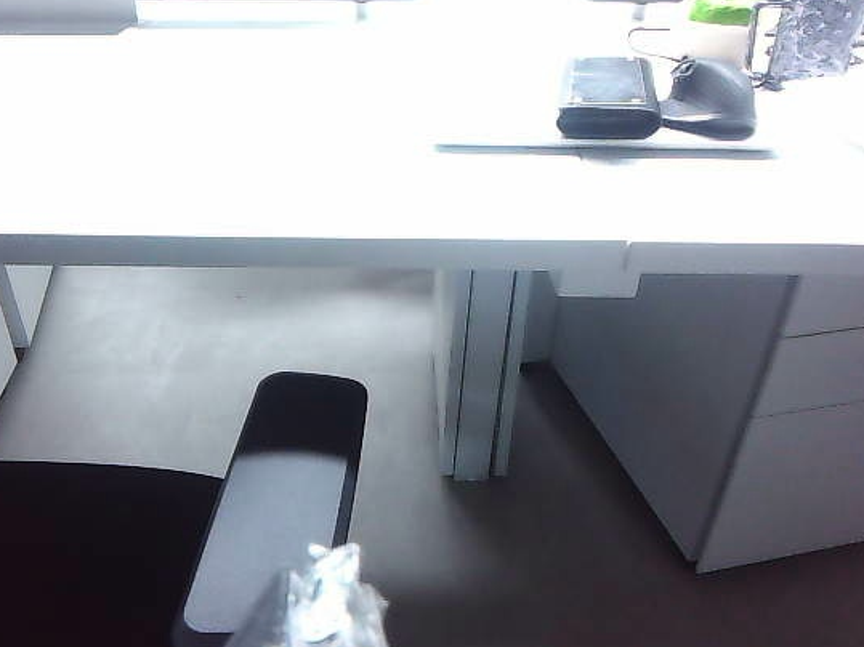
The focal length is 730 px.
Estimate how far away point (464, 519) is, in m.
1.253
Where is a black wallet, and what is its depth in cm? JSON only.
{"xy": [609, 101], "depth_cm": 61.2}
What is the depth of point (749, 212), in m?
0.524
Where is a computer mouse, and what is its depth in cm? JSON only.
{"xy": [709, 103], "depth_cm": 63.4}
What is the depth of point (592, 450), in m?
1.387
